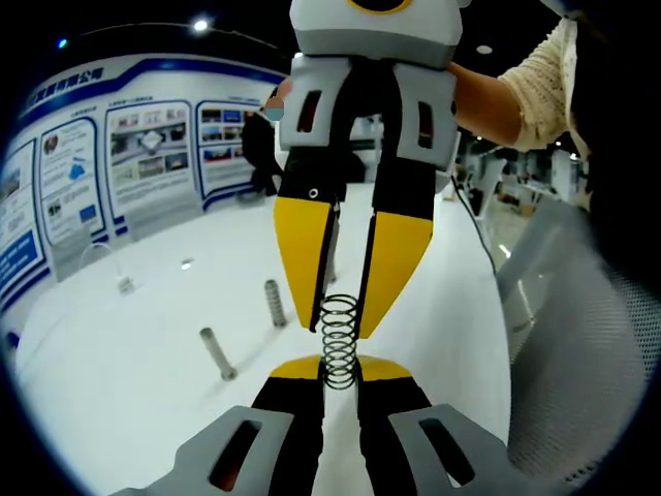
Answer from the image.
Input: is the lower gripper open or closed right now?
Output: Nearly closed, on the coil
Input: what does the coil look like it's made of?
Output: Metal wire
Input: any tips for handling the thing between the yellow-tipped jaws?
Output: Grip it lightly and keep it aligned so it doesn't bend or pop out.
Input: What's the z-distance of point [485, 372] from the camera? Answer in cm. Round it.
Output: roughly 15 centimeters
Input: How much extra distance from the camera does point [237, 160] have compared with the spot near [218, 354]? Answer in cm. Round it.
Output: roughly 204 centimeters
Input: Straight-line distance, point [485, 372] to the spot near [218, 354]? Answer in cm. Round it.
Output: roughly 24 centimeters
